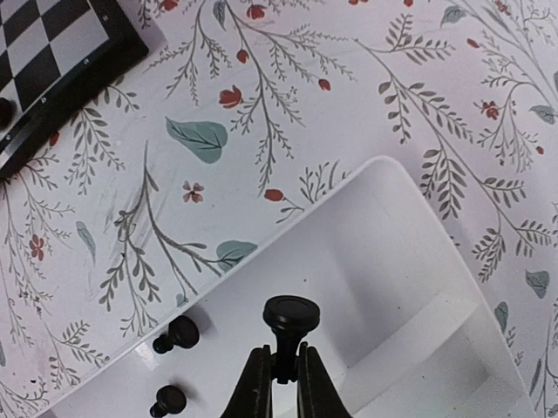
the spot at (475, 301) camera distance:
4.2 inches
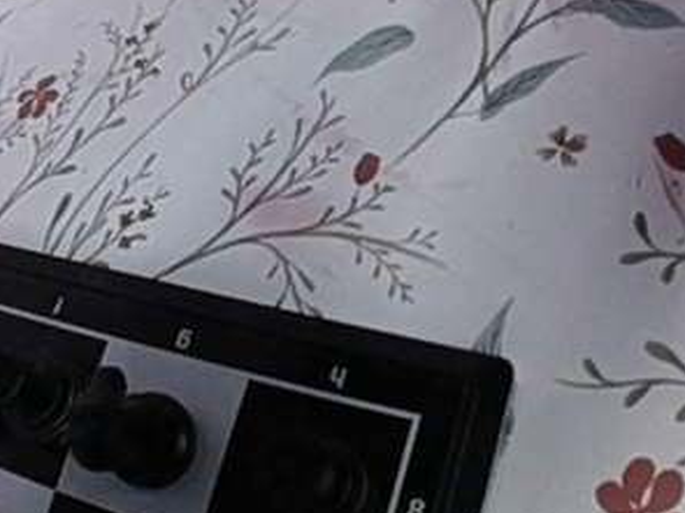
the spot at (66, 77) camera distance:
8.3 inches
